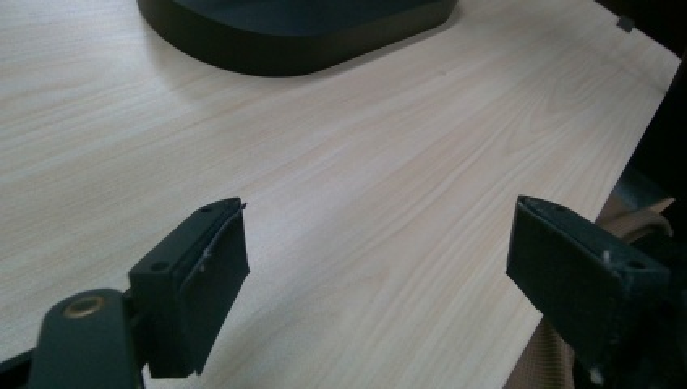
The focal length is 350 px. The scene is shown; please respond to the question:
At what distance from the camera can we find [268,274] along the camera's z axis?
0.498ft

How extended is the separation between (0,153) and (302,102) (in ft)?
0.465

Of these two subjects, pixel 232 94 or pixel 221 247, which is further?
pixel 232 94

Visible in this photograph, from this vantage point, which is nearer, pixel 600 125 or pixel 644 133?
pixel 600 125

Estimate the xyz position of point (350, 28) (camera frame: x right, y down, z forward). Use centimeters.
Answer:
(0.4, -10.6, 22.2)

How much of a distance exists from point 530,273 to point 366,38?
8.12 inches

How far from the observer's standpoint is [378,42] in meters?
0.262

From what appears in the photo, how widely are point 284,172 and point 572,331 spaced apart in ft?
0.462

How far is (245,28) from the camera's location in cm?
18.9

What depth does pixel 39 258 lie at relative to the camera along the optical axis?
0.428ft

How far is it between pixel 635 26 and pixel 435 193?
0.512m

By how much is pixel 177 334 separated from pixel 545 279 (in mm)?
80

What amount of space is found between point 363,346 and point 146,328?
10.1 centimetres

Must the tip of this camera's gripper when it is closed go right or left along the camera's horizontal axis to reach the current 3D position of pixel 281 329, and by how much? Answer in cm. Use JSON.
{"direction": "left", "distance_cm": 3.5}

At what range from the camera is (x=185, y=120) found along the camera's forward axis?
0.599 feet

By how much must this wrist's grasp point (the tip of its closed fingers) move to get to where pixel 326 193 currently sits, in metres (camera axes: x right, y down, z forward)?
(-0.019, -0.008, 0.069)

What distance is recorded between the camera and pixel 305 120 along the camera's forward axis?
0.207 meters

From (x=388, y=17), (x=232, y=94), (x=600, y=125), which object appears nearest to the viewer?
(x=232, y=94)

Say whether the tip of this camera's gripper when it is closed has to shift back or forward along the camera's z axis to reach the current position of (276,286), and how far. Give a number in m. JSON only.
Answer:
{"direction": "forward", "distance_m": 0.037}

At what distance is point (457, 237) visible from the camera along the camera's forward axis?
0.192m

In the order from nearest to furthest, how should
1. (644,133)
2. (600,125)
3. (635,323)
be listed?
(635,323) → (600,125) → (644,133)

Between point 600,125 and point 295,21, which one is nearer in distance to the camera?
point 295,21

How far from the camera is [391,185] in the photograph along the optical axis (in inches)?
7.81

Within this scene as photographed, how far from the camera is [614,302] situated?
6.3cm

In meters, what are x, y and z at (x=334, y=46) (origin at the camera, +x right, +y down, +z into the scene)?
(-0.006, -0.095, 0.225)

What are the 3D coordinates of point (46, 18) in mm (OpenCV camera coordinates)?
(-163, -97, 192)

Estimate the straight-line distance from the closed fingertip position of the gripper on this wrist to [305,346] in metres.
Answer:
0.064
